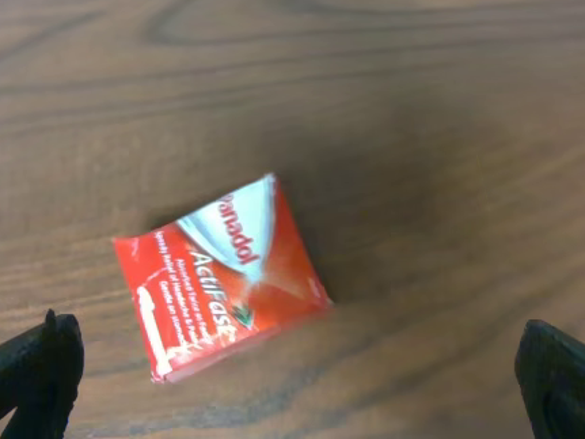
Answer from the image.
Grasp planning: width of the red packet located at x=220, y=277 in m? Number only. 0.081
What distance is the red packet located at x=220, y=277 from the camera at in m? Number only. 0.197
